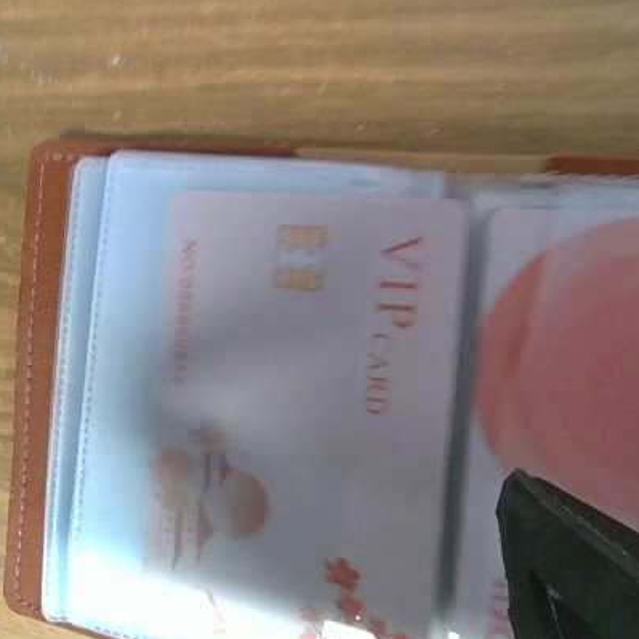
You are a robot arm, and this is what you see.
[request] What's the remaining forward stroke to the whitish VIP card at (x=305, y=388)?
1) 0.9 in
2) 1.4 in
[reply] 1
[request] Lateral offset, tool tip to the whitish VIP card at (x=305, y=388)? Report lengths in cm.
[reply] Right: 1.1 cm.
